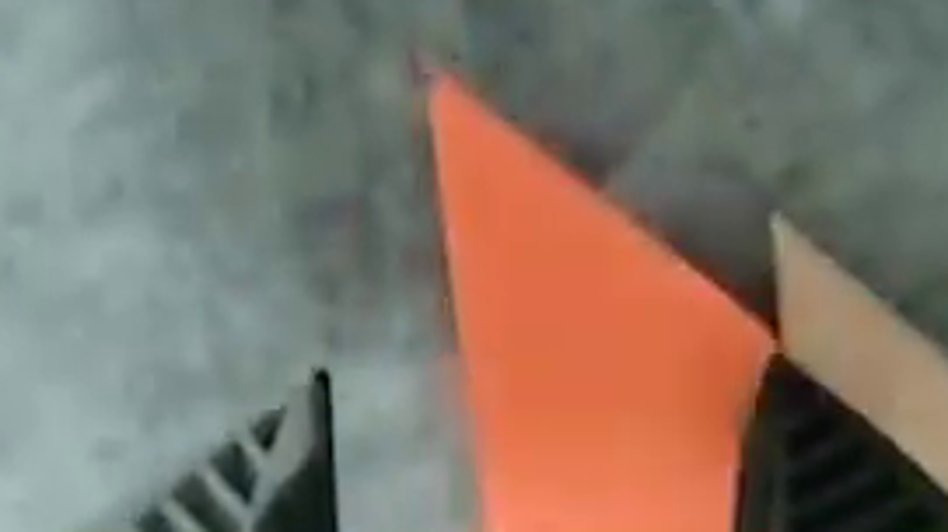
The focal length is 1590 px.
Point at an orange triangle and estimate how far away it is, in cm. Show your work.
Location: (617, 365)
Endpoints: (475, 464), (743, 431)
Apparent size = sqrt((743 - 475)^2 + (464 - 431)^2) = 270 px
Physical size ≈ 2.1 cm
Distance = focal length * physical size / apparent size = 1590 * 2.1 / 270 = 12.4 cm
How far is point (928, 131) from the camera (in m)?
0.126
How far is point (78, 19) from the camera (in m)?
0.124
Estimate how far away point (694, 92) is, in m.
0.125
